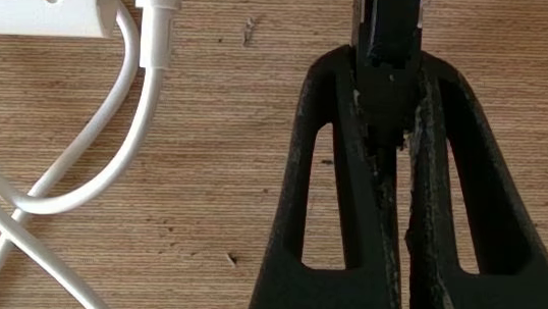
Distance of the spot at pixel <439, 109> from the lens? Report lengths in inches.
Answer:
4.2 inches
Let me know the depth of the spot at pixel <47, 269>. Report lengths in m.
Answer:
0.139 metres
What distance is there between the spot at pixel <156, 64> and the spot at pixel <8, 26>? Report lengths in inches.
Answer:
1.0 inches
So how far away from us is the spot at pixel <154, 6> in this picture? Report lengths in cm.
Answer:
11.8 centimetres
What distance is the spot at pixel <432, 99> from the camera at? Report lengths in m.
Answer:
0.108 metres
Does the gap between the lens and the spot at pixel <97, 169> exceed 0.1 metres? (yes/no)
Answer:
Yes
